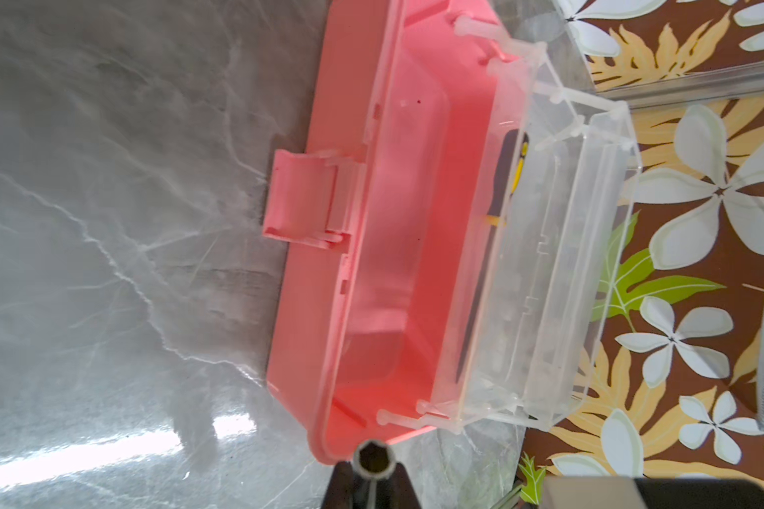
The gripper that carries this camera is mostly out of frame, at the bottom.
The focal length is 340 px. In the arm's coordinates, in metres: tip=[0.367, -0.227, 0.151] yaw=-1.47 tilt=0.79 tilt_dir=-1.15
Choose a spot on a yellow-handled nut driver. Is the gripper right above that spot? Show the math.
Yellow-handled nut driver: pixel (370, 460)
Where the gripper would land: (192, 345)
Offset right in the image ≈ -0.001 m
Offset up in the image ≈ 0.010 m (measured parallel to the ground, though from here the point appears below the landing spot)
Image right, in the arm's axes = (cos(yaw), sin(yaw)) = (cos(-1.47), sin(-1.47)) = (0.101, -0.995)
Image up, in the arm's axes = (-sin(yaw), cos(yaw)) = (0.995, 0.101)
Move = offset right × image right + offset up × image up = -0.001 × (0.101, -0.995) + 0.010 × (0.995, 0.101) = (0.010, 0.002) m
New position = tip + move = (0.367, -0.227) + (0.010, 0.002) = (0.377, -0.225) m
Length of the move = √(0.010² + 0.002²) = 0.010 m
Lined up (within 0.02 m)? 0.010 < 0.02, so yes
